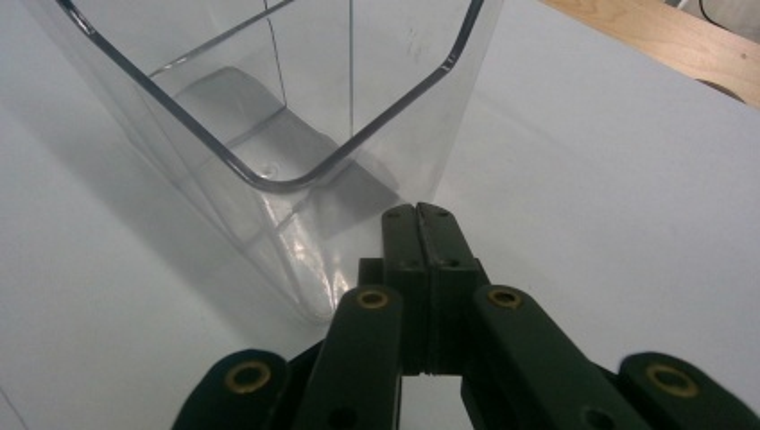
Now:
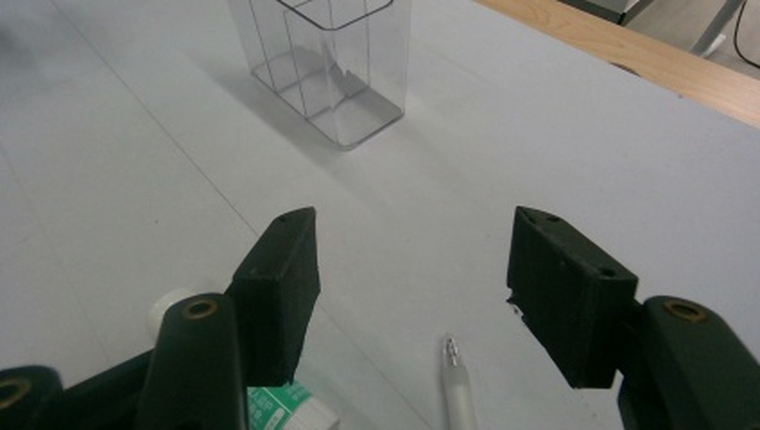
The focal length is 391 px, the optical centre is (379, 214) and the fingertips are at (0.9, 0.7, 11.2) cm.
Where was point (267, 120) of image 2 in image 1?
[161, 249]
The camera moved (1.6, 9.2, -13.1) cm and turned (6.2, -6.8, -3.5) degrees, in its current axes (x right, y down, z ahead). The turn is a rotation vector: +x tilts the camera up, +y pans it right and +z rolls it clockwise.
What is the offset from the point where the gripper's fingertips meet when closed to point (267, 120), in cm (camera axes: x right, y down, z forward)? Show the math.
Match in image 1: (161, 249)
Lens distortion: small
With the camera's turn undone = (161, 249) rotated by (-6.2, 6.8, 3.5) degrees = (213, 278)
Shift in y = 278 - 120 = 158 px
Pixels from centre = 278 - 214 = 64 px
Depth = (focal length * move down - pixels from centre * move ahead) / shift = (391 * 9.2 - 64 * (-13.1)) / 158 = (3597.2 - (-838.4)) / 158 = 4435.6 / 158 = 28.1 cm
Right of the camera = (x - centre x) * depth / focal length = (267 - 379) * 28.1 / 391 = -8.0 cm
Down from the camera = (y - centre y) * depth / focal length = (120 - 214) * 28.1 / 391 = -6.8 cm
Offset = (right, down, depth) - fingertips = (-8.0, -6.8, 28.1) - (0.9, 0.7, 11.2) = (-8.9, -7.5, 16.9) cm
If I closed now, would that point be between the fingertips? no
